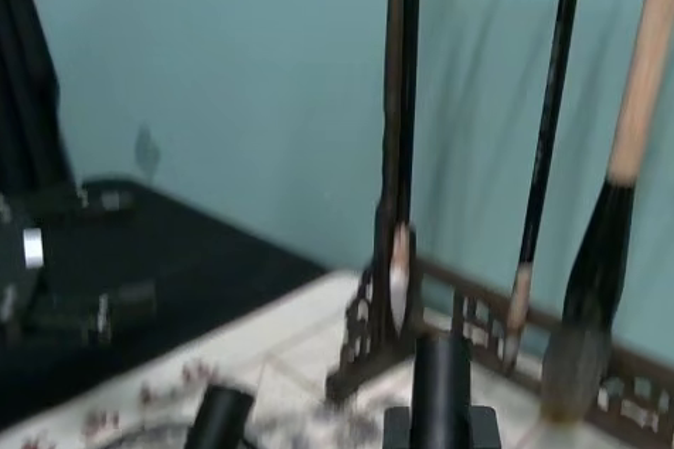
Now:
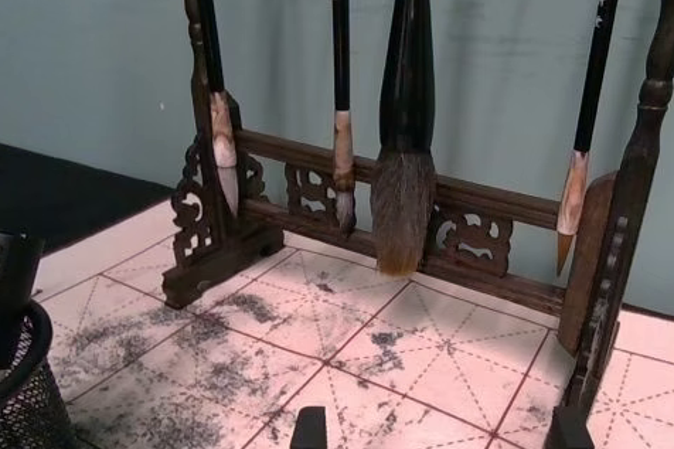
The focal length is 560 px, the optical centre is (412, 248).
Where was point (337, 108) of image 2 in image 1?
[521, 261]
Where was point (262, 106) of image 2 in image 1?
[423, 209]
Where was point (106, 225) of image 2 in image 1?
[270, 302]
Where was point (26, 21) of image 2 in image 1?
[219, 103]
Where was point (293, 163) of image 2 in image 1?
[462, 290]
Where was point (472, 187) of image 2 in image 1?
[647, 355]
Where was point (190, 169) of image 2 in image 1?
[363, 285]
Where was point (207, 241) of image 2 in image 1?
[367, 345]
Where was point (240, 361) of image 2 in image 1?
out of view
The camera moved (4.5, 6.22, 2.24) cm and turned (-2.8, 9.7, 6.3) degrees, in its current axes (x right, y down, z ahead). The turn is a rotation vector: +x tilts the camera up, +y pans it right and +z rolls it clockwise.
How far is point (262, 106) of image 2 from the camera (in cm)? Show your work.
Match in image 1: (423, 209)
Lens distortion: small
Corrected for the turn = (423, 209) rotated by (2.8, -9.7, -6.3) degrees = (322, 185)
Shift in y = 185 - 106 = 79 px
Pixels from centre = 185 - 248 = -63 px
Depth = (focal length * move down - pixels from centre * move ahead) / shift = (560 * 6.22 - (-63) * 2.24) / 79 = (3483.2 - (-141.12)) / 79 = 3624.32 / 79 = 45.9 cm
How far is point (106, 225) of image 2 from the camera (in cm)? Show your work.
Match in image 1: (270, 302)
Lens distortion: small
Corrected for the turn = (270, 302) rotated by (2.8, -9.7, -6.3) degrees = (170, 298)
Shift in y = 298 - 225 = 73 px
Pixels from centre = 298 - 248 = 50 px
Depth = (focal length * move down - pixels from centre * move ahead) / shift = (560 * 6.22 - 50 * 2.24) / 73 = (3483.2 - 112) / 73 = 3371.2 / 73 = 46.2 cm
